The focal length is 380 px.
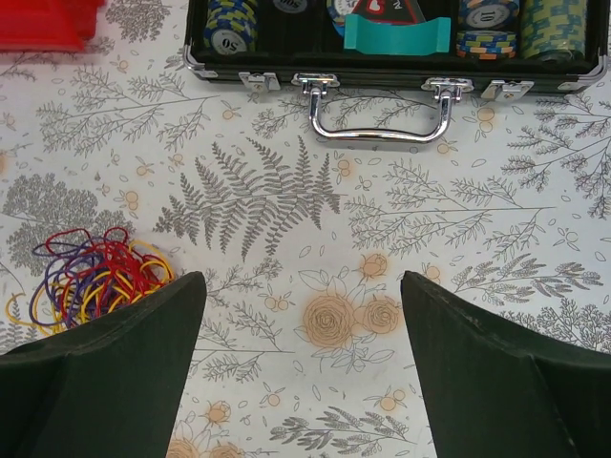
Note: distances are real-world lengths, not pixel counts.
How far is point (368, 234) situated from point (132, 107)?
0.758ft

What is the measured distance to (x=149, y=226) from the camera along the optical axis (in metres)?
0.317

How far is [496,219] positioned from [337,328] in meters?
0.149

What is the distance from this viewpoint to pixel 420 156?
0.967 ft

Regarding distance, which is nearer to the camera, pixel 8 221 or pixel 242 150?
pixel 242 150

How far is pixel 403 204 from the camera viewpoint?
0.294 m

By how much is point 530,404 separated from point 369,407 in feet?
0.816

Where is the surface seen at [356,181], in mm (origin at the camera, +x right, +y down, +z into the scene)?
(40, -41, 299)

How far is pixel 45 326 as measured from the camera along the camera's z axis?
32.0 cm

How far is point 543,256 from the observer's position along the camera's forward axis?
281mm

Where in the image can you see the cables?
(92, 276)

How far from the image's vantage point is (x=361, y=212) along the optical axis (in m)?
0.298

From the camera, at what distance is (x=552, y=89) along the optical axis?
0.263 meters

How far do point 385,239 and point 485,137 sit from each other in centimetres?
11.1

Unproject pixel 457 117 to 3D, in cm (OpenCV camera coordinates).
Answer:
(11.9, -9.1, 29.3)

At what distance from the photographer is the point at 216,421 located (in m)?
0.302

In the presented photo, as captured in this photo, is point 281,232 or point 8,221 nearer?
point 281,232

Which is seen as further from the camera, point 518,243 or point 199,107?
point 199,107
